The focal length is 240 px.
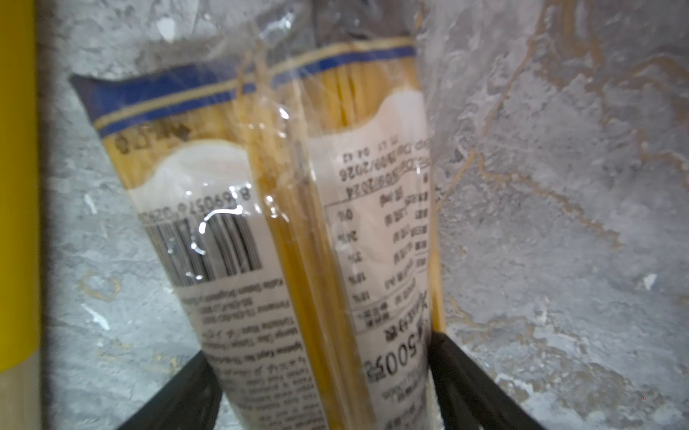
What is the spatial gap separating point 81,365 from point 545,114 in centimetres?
20.0

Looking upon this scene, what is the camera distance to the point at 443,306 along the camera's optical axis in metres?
0.100

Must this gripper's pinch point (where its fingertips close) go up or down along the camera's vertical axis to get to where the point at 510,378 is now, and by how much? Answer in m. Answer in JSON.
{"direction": "down", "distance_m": 0.022}

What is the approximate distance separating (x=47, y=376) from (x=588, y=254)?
0.745 ft

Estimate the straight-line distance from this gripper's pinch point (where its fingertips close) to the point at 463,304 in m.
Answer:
0.057

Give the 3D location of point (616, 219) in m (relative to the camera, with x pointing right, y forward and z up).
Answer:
(0.114, 0.096, -0.003)

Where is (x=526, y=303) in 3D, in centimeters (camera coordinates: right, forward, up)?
(8.4, 10.3, -3.6)

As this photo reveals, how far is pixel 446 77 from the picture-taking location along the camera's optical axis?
80 millimetres

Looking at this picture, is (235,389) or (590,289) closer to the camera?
(235,389)

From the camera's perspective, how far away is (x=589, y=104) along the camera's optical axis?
8.4 cm

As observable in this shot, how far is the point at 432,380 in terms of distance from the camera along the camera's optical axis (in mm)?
85

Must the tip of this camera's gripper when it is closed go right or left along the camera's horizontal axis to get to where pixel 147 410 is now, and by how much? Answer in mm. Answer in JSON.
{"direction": "left", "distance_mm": 46}

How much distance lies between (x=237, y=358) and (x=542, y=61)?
0.422 feet

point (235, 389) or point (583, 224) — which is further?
point (583, 224)

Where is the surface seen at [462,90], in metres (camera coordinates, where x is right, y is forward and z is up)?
(0.045, 0.081, 0.038)

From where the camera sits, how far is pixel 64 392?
10.1 centimetres

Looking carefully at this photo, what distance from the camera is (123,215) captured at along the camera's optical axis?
0.084m

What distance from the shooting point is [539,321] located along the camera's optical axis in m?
0.105

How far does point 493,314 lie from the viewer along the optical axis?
10.3 centimetres

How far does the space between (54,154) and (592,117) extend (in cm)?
18.4

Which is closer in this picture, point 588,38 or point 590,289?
point 588,38

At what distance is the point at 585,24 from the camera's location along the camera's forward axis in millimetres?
78

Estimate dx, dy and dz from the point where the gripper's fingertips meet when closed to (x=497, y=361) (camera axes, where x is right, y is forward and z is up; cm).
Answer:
(7.5, 1.4, -1.3)

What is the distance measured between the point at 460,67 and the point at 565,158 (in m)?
0.052
